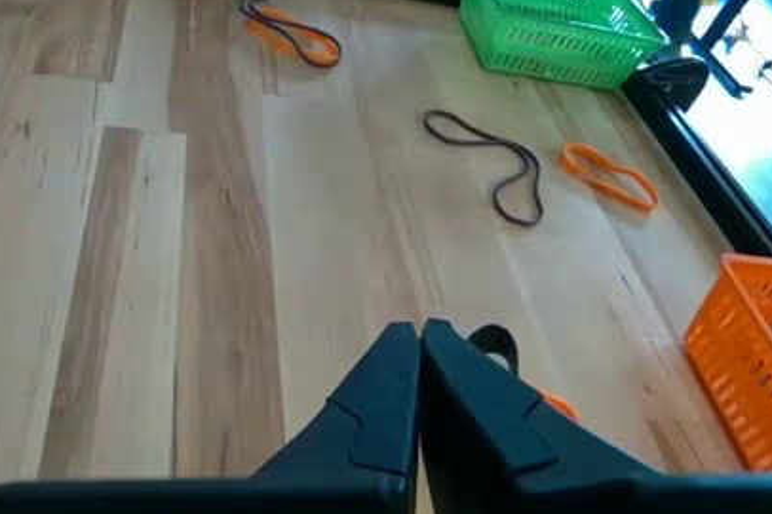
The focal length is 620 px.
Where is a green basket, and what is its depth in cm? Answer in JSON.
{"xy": [567, 31], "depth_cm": 46.6}
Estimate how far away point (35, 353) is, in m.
0.241
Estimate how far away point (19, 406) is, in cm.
22.6
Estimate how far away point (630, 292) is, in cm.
36.1
